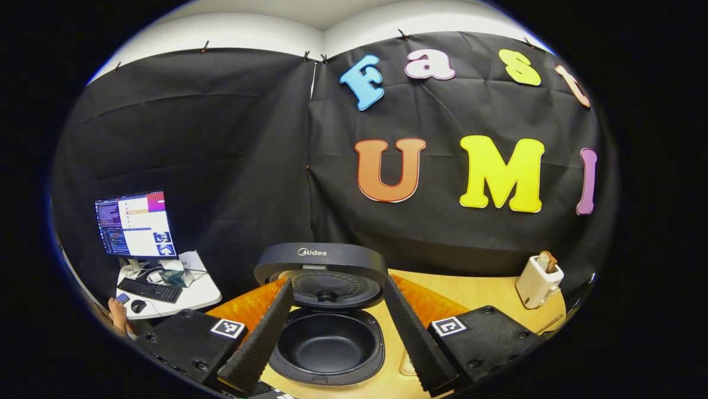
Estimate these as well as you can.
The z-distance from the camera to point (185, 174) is 58.0 cm.
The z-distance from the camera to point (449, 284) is 57.1 cm.
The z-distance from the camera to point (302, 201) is 101.8 cm.
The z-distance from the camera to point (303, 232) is 102.6 cm.
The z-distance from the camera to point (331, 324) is 31.8 cm.
